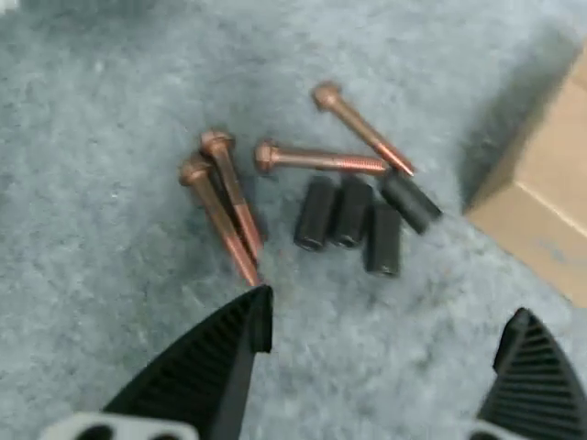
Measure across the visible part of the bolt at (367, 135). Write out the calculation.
Physical span ≈ 7.1 cm
Edges: (317, 85), (401, 170)
Span in pixels = √((401 - 317)² + (170 - 85)²) = 120 px
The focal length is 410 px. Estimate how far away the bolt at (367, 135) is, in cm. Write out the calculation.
Depth = focal length · physical span / span in pixels = 410 · 7.1 / 120 = 24.3 cm
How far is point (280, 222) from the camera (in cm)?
22.0
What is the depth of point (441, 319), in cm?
21.5
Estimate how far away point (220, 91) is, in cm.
24.1
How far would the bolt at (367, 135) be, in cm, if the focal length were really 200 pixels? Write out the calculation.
Depth = focal length · physical span / span in pixels = 200 · 7.1 / 120 = 11.8 cm
